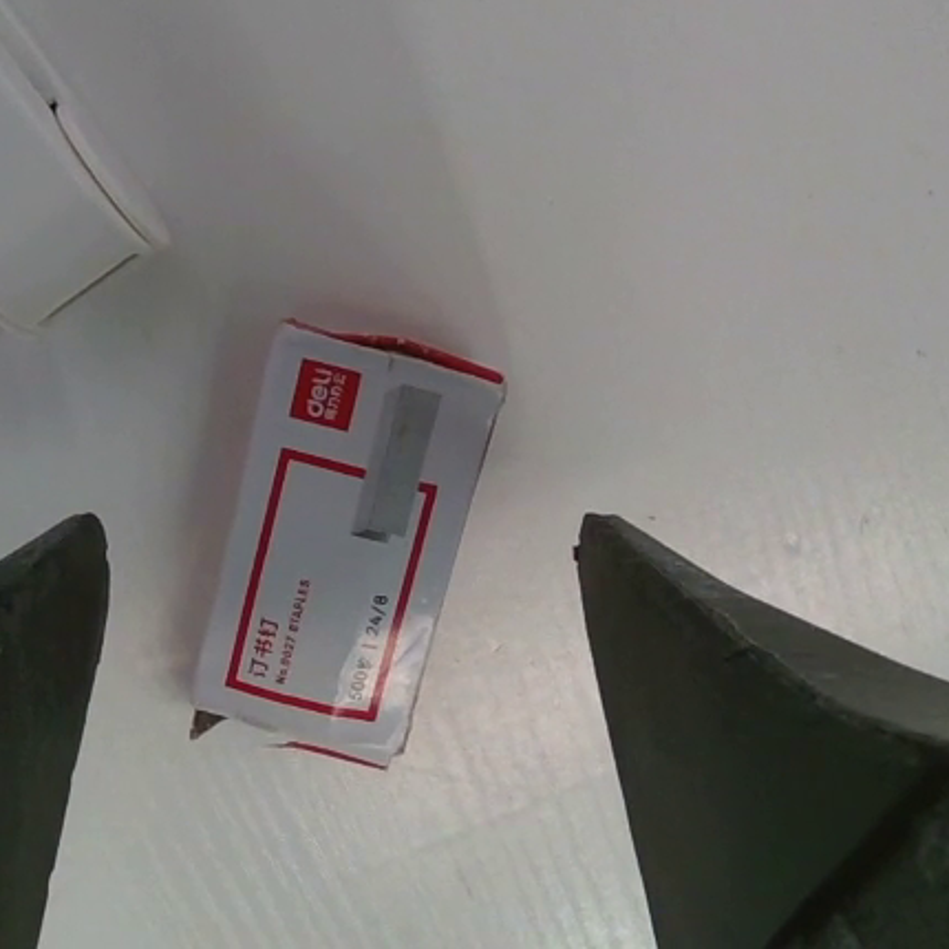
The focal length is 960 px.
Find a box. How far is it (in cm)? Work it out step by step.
Pixel: (378, 409)
Edges: (294, 742), (396, 337)
Size in pixels = sqrt((396 - 294)**2 + (742 - 337)**2) = 418 px
True size ~ 7.3 cm
Depth = focal length * true size / size in pixels = 960 * 7.3 / 418 = 16.8 cm
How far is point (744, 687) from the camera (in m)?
0.087
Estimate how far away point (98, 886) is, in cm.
18.3
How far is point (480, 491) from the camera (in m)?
0.173
